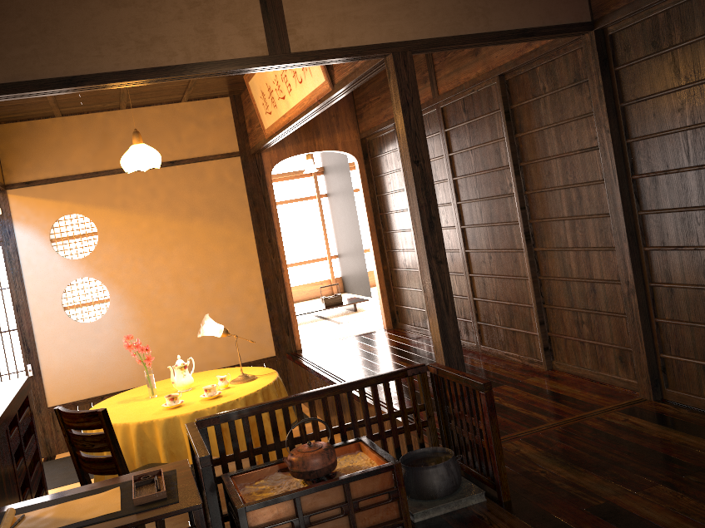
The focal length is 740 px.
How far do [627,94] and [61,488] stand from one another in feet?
16.0

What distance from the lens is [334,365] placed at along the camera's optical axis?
6377 millimetres

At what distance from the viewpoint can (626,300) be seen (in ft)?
13.3

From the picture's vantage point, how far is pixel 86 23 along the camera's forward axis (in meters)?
3.10

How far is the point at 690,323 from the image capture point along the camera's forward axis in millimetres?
3716

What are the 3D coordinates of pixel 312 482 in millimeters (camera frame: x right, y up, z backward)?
(-158, -860, -2931)

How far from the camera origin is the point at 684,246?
3.65 meters

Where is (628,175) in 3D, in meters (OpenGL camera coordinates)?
(1.46, 0.47, -3.92)

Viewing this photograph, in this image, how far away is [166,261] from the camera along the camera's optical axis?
7.00m

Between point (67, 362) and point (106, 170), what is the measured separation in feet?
5.92

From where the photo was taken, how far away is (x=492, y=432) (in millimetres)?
3042

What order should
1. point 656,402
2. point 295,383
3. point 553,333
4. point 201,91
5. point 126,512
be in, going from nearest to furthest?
point 126,512 → point 656,402 → point 553,333 → point 201,91 → point 295,383

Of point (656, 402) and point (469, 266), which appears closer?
point (656, 402)

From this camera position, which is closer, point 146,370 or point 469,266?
point 146,370

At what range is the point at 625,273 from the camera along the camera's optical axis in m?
4.02

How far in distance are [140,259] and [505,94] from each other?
3.80 m

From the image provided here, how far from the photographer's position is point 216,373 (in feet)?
18.2

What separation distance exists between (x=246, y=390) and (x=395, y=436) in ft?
5.09

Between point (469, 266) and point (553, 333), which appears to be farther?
point (469, 266)

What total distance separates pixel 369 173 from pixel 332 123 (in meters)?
0.64

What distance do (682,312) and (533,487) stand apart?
130 cm

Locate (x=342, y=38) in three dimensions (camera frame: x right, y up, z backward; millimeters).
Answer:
(-47, 1067, -3456)

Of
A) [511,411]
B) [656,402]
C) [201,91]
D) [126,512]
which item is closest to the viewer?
[126,512]
